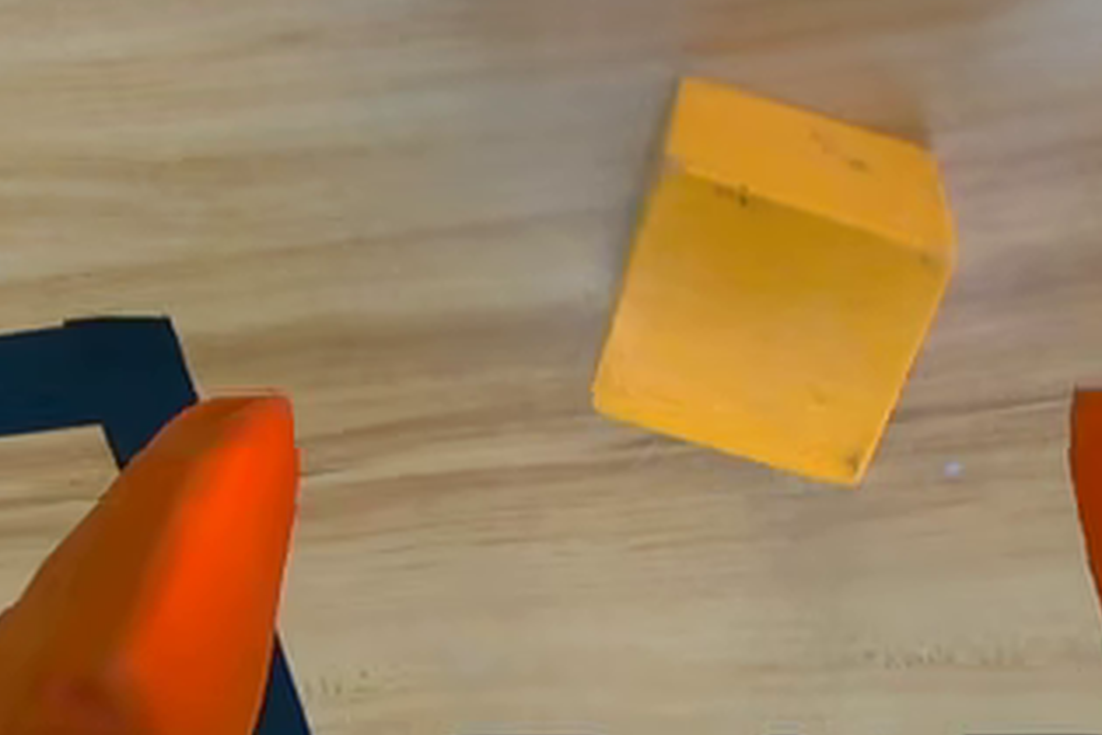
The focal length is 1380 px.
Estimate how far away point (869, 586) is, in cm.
24.8
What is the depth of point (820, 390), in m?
0.186
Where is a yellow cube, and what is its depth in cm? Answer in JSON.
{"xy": [795, 246], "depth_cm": 17.7}
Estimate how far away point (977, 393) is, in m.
0.229
